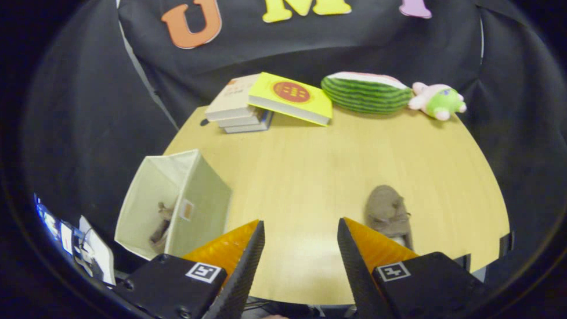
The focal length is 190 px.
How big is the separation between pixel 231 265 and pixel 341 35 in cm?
83.2

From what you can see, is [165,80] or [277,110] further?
[165,80]

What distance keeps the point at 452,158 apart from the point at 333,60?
0.63m

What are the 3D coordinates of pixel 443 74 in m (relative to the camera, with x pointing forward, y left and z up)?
(0.589, -0.772, 0.475)

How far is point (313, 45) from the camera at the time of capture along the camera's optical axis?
630mm

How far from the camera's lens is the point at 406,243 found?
0.25 meters

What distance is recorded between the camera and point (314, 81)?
2.532 ft

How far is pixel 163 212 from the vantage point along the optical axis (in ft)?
1.32

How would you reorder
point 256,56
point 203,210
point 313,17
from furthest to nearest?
point 256,56, point 313,17, point 203,210

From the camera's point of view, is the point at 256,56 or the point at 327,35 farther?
the point at 256,56

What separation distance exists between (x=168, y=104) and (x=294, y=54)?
2.677 ft

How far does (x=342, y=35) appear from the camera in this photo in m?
0.57

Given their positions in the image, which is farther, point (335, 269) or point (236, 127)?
point (236, 127)

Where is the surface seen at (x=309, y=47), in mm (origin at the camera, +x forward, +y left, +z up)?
(642, -95, 521)

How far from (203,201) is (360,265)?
0.33 metres

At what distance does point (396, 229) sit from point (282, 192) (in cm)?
26.1

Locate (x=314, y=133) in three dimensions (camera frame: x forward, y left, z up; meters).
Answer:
(0.532, -0.089, 0.083)

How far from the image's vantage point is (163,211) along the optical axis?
40.5 centimetres

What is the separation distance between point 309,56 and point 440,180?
0.70 metres

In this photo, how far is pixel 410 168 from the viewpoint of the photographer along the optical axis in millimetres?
372

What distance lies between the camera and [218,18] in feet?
1.80

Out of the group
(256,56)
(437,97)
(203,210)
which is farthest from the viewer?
(256,56)

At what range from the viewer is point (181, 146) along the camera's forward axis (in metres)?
0.69
